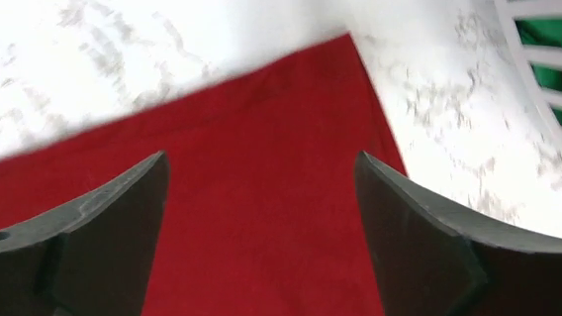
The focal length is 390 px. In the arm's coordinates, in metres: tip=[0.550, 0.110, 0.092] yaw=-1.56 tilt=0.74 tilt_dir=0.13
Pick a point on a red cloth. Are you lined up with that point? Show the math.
Red cloth: at (262, 263)
Going straight down, the gripper lands at: (274, 127)
Gap right in the image ~ -0.007 m
Gap up in the image ~ -0.087 m
Image right, in the arm's axes = (cos(yaw), sin(yaw)) = (cos(-1.56), sin(-1.56)) = (0.011, -1.000)
Image up, in the arm's axes = (-sin(yaw), cos(yaw)) = (1.000, 0.011)
Move = gap right * image right + gap up * image up = -0.007 * (0.011, -1.000) + (-0.087) * (1.000, 0.011) = (-0.087, 0.006) m
New position = tip + move = (0.550, 0.110) + (-0.087, 0.006) = (0.463, 0.116) m
Distance to move = sqrt((-0.087)**2 + 0.006**2) = 0.087 m
Lined up (within 0.02 m)? 0.087 >= 0.02, so no
